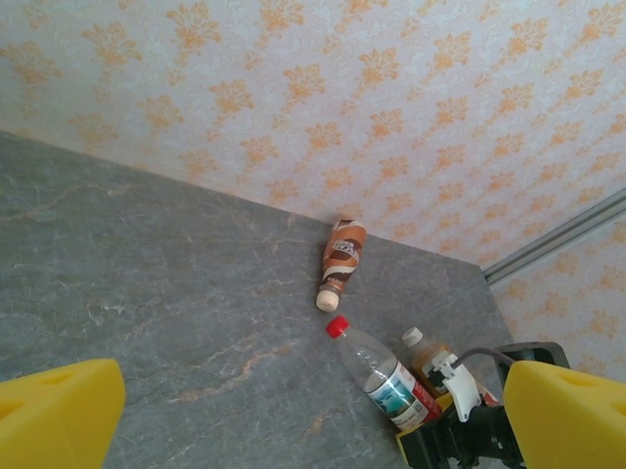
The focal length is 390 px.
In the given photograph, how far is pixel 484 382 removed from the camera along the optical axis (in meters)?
0.709

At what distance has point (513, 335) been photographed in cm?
90.9

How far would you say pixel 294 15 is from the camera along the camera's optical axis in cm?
42.2

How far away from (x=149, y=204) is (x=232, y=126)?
6.16 inches

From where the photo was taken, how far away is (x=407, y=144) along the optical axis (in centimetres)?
59.8

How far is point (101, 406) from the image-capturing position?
0.085 m

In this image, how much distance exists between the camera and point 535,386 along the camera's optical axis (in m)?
0.082

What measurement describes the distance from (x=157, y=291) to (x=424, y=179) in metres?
0.466

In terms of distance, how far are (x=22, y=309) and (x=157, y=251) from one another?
0.156m

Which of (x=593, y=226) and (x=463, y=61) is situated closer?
(x=463, y=61)

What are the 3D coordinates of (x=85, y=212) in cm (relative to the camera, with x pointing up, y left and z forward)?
(2.8, 27.4, 47.0)

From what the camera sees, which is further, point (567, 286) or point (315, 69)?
point (567, 286)

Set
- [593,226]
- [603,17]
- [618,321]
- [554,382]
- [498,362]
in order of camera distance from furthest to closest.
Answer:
[593,226]
[618,321]
[603,17]
[498,362]
[554,382]

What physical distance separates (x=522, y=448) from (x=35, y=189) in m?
0.530

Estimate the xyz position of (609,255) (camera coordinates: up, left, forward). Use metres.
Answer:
(-0.041, -0.617, 0.779)

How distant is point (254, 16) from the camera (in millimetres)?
417

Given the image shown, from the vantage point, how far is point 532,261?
0.898 m

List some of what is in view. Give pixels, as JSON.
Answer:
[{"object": "amber bottle", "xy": [428, 353]}]
